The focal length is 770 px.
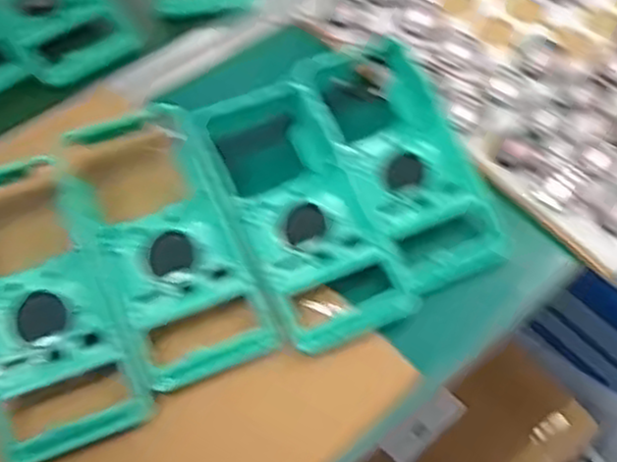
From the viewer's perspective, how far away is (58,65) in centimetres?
61.1

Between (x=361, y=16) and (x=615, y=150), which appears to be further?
(x=361, y=16)

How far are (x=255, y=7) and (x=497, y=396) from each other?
0.479m

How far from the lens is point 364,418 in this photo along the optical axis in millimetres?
448

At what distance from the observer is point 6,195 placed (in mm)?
522

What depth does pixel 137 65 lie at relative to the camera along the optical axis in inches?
24.92

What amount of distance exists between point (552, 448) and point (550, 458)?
12 mm

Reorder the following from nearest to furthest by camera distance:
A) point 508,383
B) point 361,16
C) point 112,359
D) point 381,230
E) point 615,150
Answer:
point 112,359, point 381,230, point 615,150, point 361,16, point 508,383

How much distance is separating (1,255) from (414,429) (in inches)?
19.54

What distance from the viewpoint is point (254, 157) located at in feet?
1.870

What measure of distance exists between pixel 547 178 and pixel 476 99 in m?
0.086

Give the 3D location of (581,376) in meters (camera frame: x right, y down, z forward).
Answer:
(0.368, 0.195, 1.007)

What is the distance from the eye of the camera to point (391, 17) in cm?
63.2

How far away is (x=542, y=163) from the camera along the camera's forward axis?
53.7 cm

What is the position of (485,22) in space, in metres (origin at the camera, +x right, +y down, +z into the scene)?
(0.143, -0.166, 0.624)

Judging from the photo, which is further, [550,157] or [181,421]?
[550,157]

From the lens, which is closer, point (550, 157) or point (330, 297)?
point (330, 297)

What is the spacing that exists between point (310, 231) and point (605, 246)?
0.194m

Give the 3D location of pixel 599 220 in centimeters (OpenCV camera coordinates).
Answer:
(19.7, -0.7, 51.2)

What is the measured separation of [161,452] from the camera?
443 mm

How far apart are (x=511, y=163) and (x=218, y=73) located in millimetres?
243

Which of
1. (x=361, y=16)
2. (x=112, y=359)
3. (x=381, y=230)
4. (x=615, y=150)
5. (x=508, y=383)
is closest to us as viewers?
(x=112, y=359)

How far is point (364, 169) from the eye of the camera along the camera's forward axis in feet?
1.735
